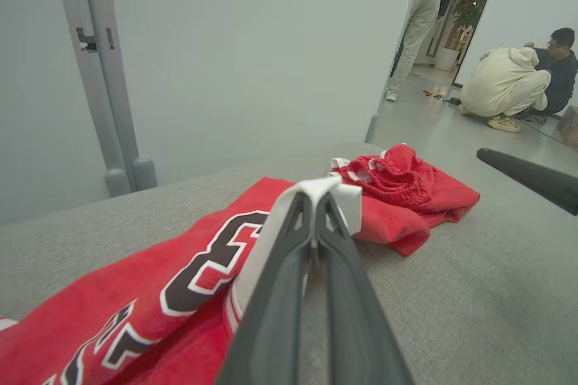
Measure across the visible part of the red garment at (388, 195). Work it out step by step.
Real span ≈ 15.6 cm
Edge pixels: (335, 159), (433, 226)
Span in the image = √((433 - 335)² + (226 - 159)²) = 119 px
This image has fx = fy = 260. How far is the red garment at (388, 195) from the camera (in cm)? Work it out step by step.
Distance from the camera = focal length · real span / span in the image = 260 · 15.6 / 119 = 34.1 cm
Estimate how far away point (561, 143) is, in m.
2.219
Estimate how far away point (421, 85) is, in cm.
328.2
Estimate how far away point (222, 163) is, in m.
0.728
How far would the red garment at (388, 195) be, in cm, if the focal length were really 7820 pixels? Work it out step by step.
Distance from the camera = focal length · real span / span in the image = 7820 · 15.6 / 119 = 1025.1 cm
